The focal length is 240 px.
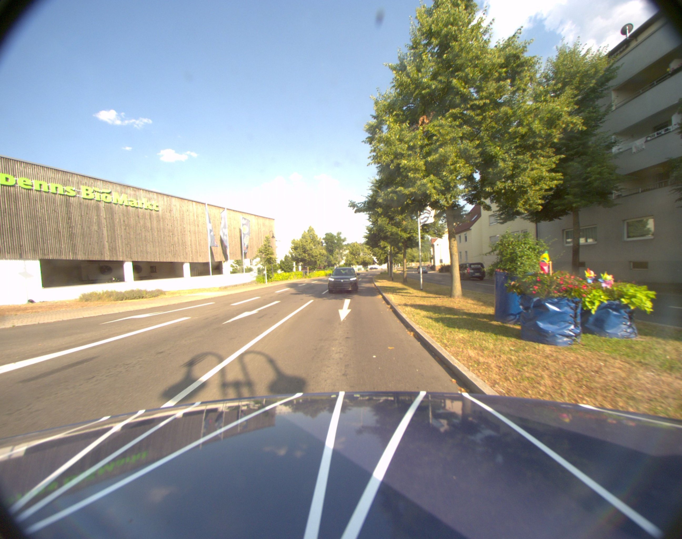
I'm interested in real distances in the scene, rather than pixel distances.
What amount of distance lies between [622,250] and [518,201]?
14.0m

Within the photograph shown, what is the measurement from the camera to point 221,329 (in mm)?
6997

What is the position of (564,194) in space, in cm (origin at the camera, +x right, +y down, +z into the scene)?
(1292, -448, 1391)

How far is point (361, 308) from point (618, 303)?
6.98 metres

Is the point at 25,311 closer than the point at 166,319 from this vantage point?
No

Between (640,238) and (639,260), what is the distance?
131 centimetres

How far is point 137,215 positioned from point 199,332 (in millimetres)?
18212

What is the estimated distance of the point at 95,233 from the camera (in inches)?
653

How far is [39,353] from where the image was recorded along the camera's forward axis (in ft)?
17.5

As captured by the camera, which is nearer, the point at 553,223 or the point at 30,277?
the point at 30,277

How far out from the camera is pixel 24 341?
21.1 feet

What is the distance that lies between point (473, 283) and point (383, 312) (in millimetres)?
14917

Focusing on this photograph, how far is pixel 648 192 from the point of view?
531 inches

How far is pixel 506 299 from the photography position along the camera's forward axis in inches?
180

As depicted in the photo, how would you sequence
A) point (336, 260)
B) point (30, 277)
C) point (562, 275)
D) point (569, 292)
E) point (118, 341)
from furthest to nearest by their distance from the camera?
1. point (336, 260)
2. point (562, 275)
3. point (30, 277)
4. point (118, 341)
5. point (569, 292)

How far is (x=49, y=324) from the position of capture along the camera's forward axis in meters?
8.30

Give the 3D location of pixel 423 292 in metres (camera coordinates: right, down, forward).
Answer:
(5.01, 1.23, 14.85)

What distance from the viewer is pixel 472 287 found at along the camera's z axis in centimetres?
1717

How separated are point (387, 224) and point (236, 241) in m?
18.0

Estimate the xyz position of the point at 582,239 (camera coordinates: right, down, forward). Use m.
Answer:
(18.02, -2.41, 17.94)

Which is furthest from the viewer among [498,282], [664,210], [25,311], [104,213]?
[104,213]

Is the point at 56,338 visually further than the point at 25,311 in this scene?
No

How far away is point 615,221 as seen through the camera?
15333 mm
